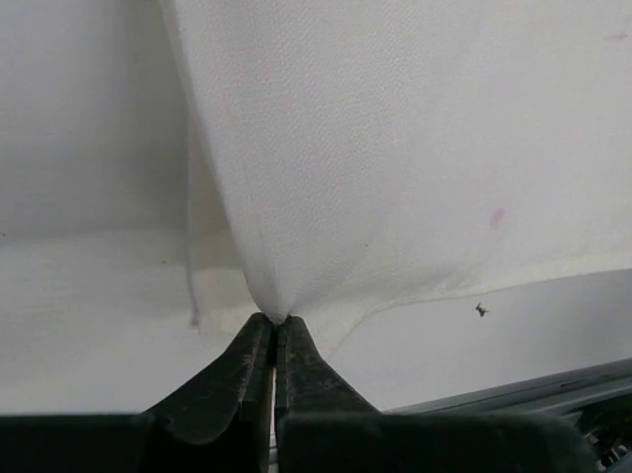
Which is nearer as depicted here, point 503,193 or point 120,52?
point 120,52

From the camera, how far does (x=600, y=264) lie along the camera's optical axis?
25.0cm

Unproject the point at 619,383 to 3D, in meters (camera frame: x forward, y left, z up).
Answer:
(0.412, -0.249, -0.121)

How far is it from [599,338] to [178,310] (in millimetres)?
302

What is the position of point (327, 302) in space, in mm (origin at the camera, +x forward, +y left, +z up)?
(196, -4, -26)

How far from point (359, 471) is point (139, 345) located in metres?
0.18

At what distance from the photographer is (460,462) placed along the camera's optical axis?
0.03m

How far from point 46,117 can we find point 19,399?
0.11m

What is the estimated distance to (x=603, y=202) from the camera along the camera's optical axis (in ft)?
0.78

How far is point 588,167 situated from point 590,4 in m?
0.07

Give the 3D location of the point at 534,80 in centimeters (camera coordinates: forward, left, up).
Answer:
(19.4, -8.1, 5.8)

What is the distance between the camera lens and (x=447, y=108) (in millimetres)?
182

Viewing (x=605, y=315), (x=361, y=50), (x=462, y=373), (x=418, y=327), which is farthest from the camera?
(x=605, y=315)

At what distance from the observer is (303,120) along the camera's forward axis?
0.16 meters

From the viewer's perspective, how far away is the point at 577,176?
227 mm

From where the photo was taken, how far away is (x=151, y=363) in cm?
19.6

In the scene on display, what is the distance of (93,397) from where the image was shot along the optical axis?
7.60 inches

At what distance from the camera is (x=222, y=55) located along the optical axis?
142 mm

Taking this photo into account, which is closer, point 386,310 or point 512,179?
point 512,179

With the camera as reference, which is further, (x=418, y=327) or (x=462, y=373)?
(x=462, y=373)

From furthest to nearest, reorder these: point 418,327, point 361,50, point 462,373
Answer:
1. point 462,373
2. point 418,327
3. point 361,50

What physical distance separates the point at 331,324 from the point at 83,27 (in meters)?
0.14

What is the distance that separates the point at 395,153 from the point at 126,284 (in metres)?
0.10
